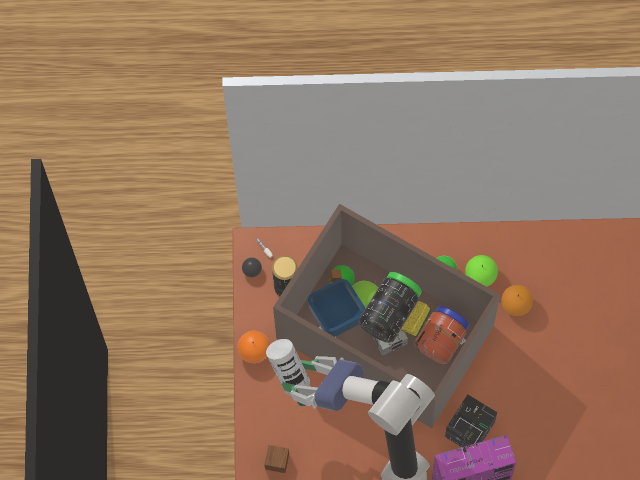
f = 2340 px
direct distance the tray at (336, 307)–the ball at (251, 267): 0.2 m.
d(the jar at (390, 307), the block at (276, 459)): 0.4 m.
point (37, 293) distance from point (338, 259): 0.7 m.
